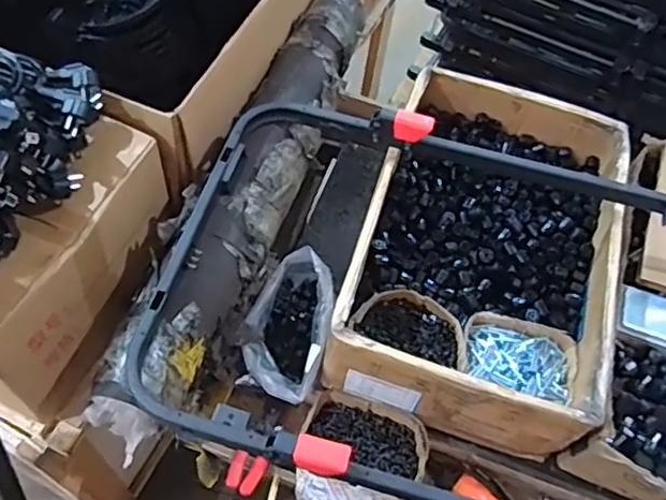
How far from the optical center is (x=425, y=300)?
3.128 feet

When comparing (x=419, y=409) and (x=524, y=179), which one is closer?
(x=419, y=409)

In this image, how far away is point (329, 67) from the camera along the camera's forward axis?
1064 mm

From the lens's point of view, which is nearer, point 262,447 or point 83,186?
point 262,447

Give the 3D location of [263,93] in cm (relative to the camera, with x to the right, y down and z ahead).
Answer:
(-11.1, -24.8, 100.4)

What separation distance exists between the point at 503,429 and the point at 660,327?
0.320 m

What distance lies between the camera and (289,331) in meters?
0.973

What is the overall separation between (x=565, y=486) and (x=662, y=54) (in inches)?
46.09

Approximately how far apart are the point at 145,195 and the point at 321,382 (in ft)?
1.191

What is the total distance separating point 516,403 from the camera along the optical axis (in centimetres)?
78.6

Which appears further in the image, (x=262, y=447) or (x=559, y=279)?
(x=559, y=279)

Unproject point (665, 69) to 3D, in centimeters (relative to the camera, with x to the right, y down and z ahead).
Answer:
(84.1, -45.8, 162.4)

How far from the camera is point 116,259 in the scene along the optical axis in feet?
2.827

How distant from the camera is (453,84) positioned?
107.7 cm

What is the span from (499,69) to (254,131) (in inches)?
44.24

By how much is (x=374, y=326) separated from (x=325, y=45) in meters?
0.485

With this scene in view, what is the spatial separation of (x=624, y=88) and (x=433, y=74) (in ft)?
2.932

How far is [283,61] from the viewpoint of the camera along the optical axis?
3.424ft

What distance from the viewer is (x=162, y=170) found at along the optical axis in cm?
87.7

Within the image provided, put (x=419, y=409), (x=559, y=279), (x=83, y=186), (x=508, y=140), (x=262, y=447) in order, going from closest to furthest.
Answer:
(x=262, y=447)
(x=83, y=186)
(x=419, y=409)
(x=559, y=279)
(x=508, y=140)

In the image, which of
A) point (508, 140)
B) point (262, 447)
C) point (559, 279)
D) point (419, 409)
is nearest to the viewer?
point (262, 447)

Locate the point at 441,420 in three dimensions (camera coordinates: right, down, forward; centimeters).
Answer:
(15.0, 23.5, 88.1)

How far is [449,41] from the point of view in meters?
1.831
